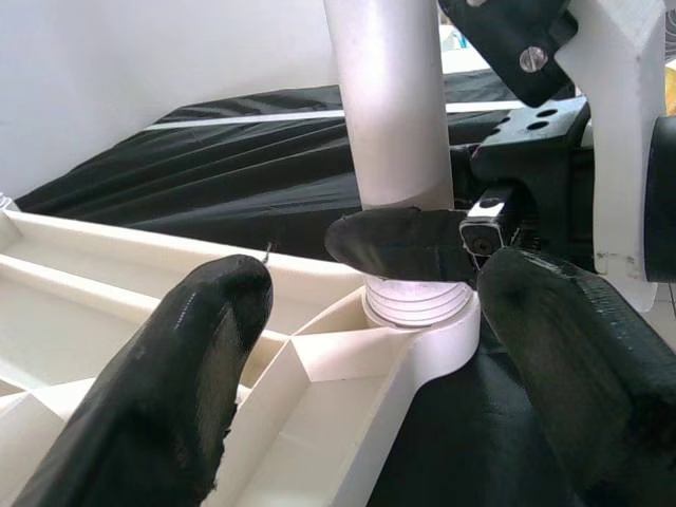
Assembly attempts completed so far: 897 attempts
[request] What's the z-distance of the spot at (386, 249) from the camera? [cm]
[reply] 15.4
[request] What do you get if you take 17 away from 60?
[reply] Taking 17 away from 60 leaves 43.
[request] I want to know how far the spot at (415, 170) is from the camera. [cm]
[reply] 16.2
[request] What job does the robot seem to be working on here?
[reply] It seems to be assembling a plastic shelf unit by fitting a post at a corner.
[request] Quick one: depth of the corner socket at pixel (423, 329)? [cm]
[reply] 19.2
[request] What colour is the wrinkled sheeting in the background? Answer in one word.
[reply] Black
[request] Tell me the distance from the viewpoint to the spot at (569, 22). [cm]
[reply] 9.4
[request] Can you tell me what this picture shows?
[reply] Dark gripper fingers are close to a pale upright tube standing at the corner of a cream plastic frame with raised ribs, with black sheeting behind it.
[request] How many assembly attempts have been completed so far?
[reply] So far, 897 attempts have been completed.
